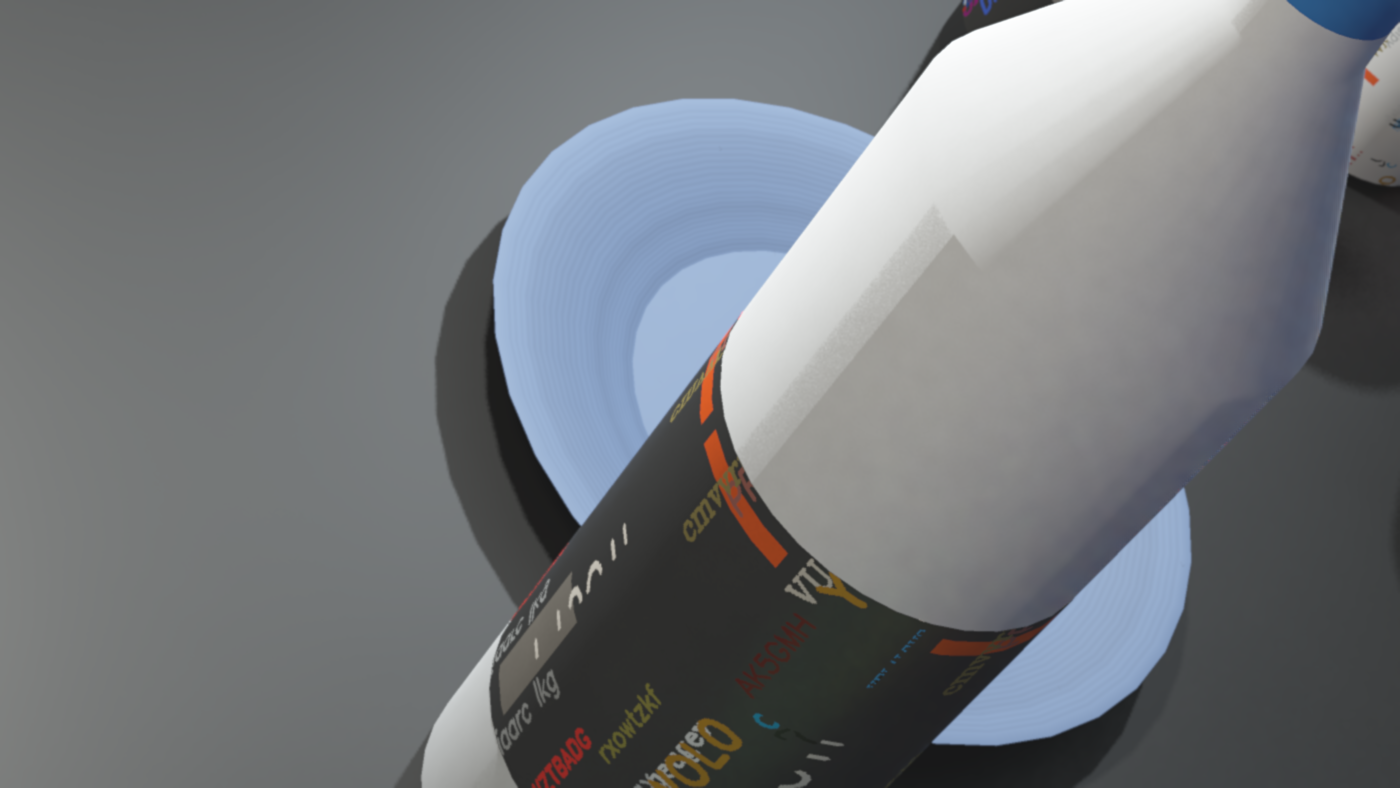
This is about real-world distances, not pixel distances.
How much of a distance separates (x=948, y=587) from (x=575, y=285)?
0.254 m

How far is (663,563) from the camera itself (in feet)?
1.937

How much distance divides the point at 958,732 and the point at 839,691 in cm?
17.0

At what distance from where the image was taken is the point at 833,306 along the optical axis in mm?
541

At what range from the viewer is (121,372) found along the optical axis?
0.714 meters

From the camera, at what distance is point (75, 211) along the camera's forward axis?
73.8 centimetres

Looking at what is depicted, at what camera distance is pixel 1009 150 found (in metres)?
0.510

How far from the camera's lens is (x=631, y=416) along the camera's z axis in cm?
77.6

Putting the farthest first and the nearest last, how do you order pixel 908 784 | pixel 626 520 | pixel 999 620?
pixel 908 784 > pixel 626 520 > pixel 999 620

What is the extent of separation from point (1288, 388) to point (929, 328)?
427 mm

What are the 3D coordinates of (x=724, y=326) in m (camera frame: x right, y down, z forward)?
(0.007, -0.019, 0.815)

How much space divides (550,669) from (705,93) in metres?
0.294

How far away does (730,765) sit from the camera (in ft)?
1.982

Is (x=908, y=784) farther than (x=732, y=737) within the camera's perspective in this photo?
Yes

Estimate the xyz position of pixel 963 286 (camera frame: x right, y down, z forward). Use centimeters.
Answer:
(4.6, -1.9, 51.3)

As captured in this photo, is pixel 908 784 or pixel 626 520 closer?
pixel 626 520

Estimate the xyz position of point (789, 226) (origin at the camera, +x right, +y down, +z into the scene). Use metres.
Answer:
(0.026, -0.048, 0.849)

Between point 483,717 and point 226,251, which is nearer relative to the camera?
point 483,717

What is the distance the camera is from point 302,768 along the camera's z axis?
66.9 centimetres

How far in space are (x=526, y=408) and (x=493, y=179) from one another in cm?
9.5

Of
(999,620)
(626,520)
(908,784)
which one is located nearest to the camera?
(999,620)

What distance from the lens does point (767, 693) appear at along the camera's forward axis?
1.924 feet

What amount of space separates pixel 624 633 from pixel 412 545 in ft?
0.433
